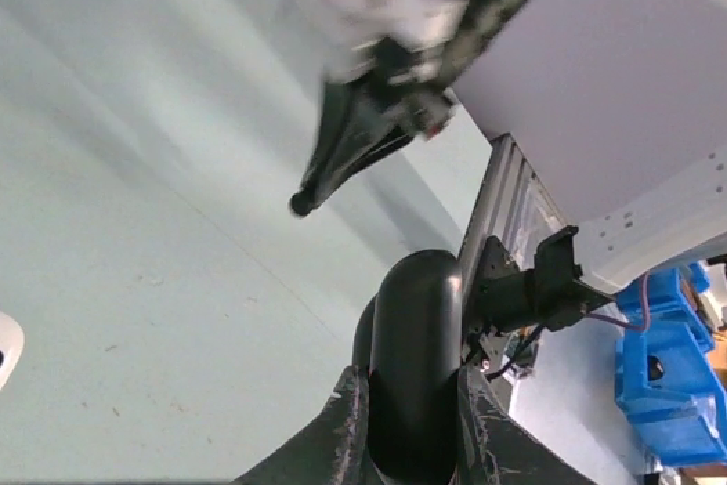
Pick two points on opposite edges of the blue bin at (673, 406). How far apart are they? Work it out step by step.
Actual size ≈ 26.8 cm
Opposite edges: (649, 305), (686, 465)
Size in the image = sqrt((686 - 649)^2 + (465 - 305)^2) = 164 px
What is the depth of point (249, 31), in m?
0.510
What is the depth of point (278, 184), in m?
0.491
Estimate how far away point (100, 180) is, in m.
0.370
